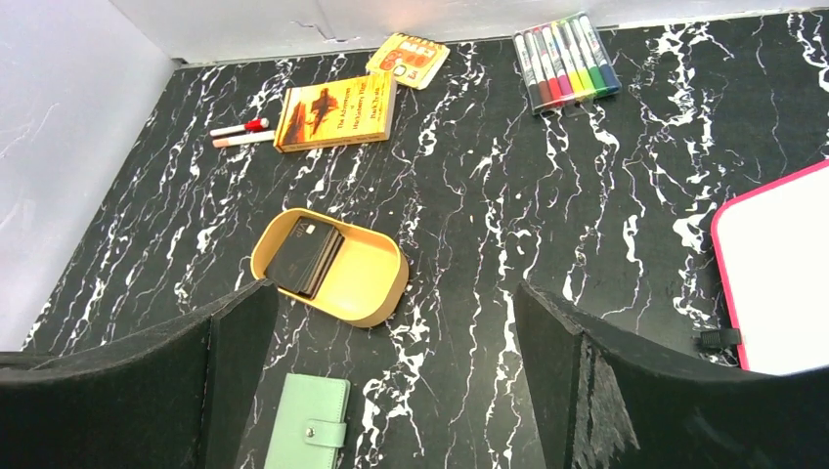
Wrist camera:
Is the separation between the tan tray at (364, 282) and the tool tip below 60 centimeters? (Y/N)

Y.

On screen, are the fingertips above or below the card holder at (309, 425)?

The fingertips appear above the card holder at (309, 425) in the picture.

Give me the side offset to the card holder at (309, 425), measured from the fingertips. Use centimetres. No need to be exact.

Around 10 centimeters to the left.

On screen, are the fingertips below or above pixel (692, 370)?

In the shot, the fingertips are above pixel (692, 370).

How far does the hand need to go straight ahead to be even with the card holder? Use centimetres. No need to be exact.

5 centimeters or so.

